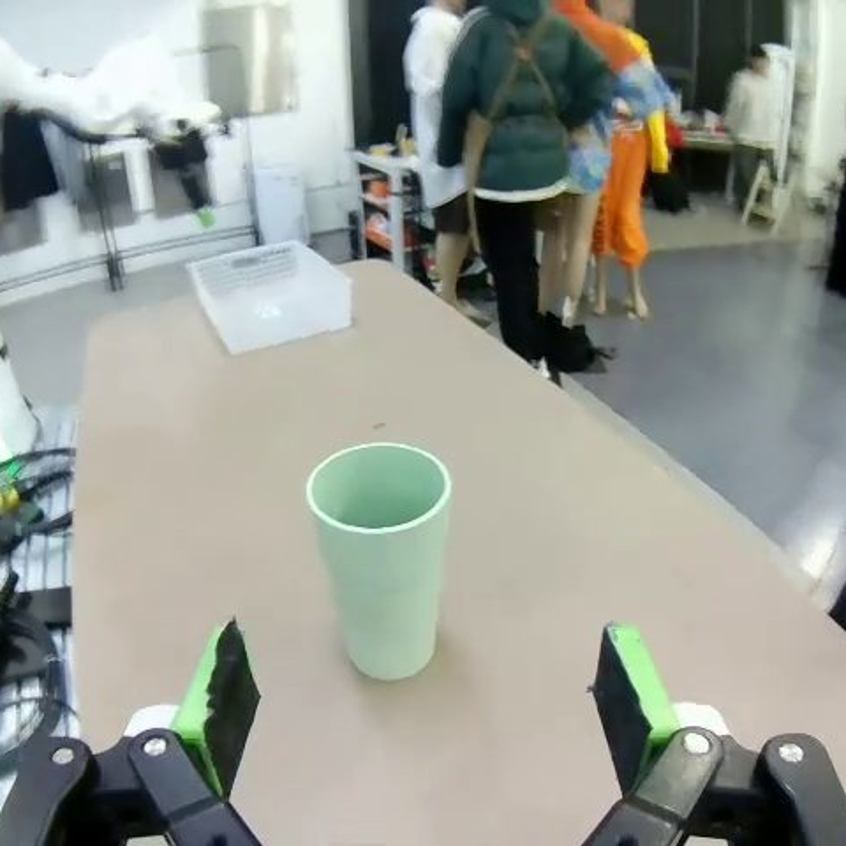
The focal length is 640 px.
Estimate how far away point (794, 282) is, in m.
3.516
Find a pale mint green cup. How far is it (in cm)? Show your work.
Position in the image: (381, 556)
Edge pixels: (321, 555), (443, 566)
Size in pixels = √((443 − 321)² + (566 − 555)²) = 122 px
True size ≈ 7.5 cm
Depth = focal length × true size / size in pixels = 640 × 7.5 / 122 = 39.3 cm
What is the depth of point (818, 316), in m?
3.084
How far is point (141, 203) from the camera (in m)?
3.618
